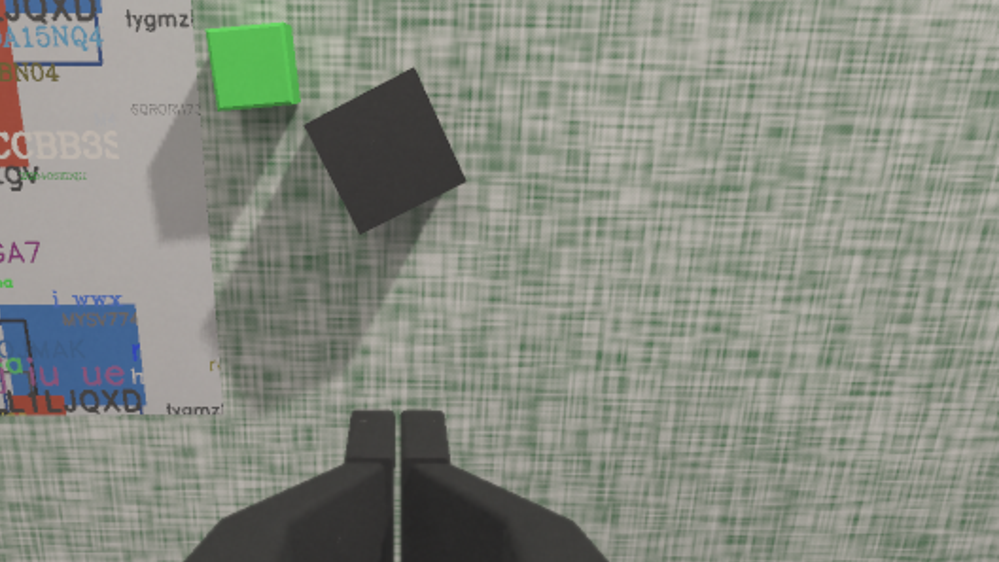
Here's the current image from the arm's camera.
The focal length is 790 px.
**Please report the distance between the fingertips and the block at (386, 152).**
around 163 mm

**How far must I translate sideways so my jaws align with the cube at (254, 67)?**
left by 52 mm

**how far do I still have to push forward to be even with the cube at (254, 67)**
around 172 mm

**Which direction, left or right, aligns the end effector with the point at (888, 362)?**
right

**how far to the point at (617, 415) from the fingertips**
around 239 mm

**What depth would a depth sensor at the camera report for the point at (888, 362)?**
around 355 mm

